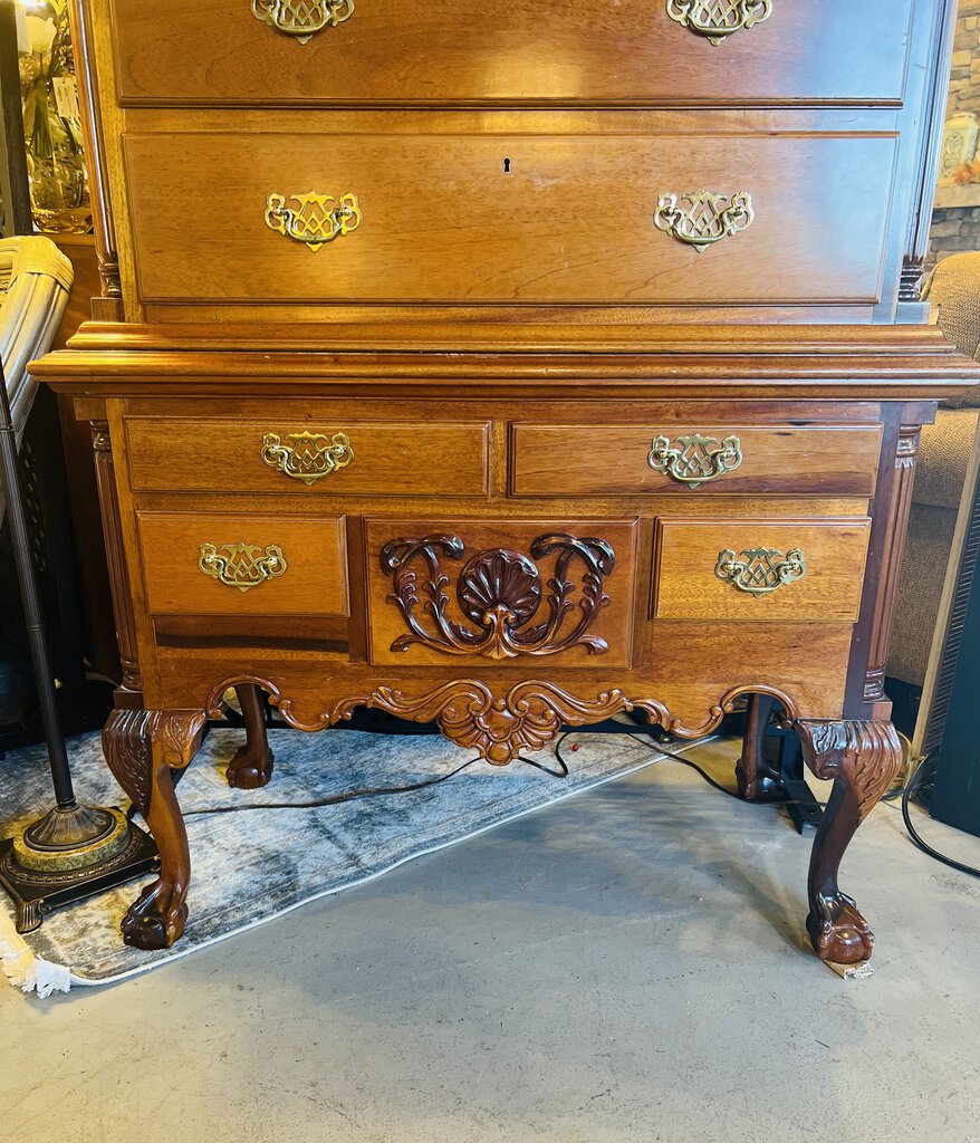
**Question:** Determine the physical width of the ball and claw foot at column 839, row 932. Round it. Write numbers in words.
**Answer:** nine centimetres

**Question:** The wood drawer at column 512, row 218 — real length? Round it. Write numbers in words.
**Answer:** eighty-one centimetres

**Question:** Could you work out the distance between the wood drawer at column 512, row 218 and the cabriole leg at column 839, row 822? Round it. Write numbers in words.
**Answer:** eighty centimetres

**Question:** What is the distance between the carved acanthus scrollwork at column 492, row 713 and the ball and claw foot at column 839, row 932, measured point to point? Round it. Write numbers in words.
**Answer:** fifty centimetres

